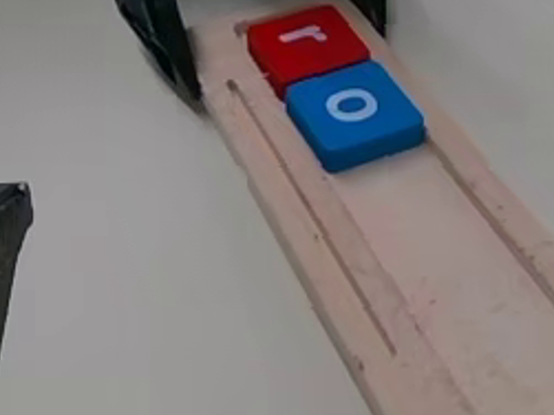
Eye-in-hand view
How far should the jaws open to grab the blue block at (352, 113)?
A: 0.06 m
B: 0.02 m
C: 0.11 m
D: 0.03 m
D
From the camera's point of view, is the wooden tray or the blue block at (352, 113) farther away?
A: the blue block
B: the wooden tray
A
